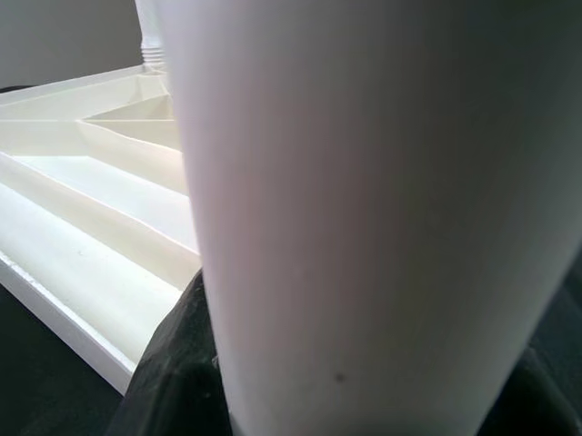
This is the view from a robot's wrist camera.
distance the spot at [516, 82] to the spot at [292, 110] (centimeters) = 2.7
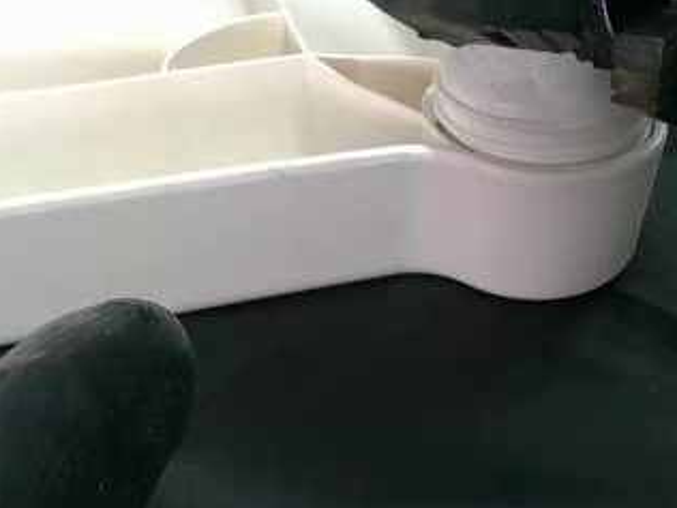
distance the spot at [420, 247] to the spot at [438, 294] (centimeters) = 1.4
